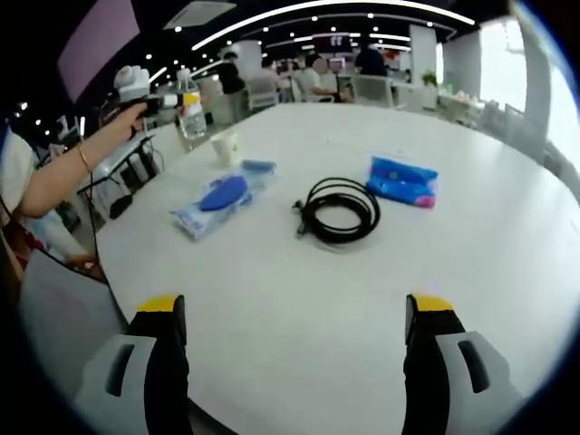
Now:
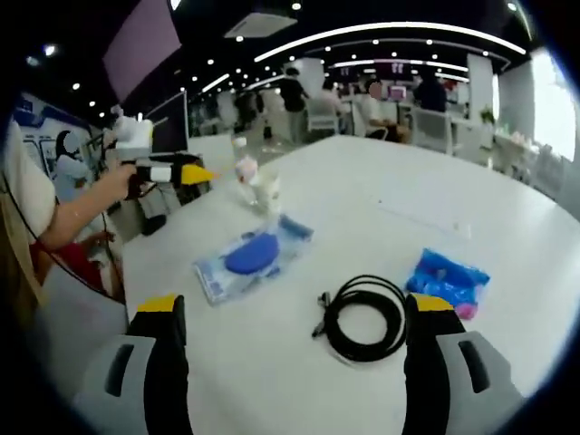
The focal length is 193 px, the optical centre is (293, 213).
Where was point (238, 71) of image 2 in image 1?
[176, 62]
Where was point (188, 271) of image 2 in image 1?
[165, 226]
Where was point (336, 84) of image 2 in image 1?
[275, 62]
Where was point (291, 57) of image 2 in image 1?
[228, 42]
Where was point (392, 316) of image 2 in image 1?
[362, 210]
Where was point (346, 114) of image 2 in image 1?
[286, 89]
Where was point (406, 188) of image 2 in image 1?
[350, 131]
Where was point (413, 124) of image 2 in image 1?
[354, 91]
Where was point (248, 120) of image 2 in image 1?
hidden
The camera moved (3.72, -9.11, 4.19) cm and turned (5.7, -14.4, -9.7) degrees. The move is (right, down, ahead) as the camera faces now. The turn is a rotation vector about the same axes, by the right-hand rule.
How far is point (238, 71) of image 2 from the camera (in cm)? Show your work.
In image 1: (176, 62)
Lens distortion: too large to triangulate
Depth: about 434.8 cm
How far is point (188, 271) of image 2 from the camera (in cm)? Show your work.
In image 1: (165, 226)
Lens distortion: too large to triangulate
Depth: about 32.8 cm
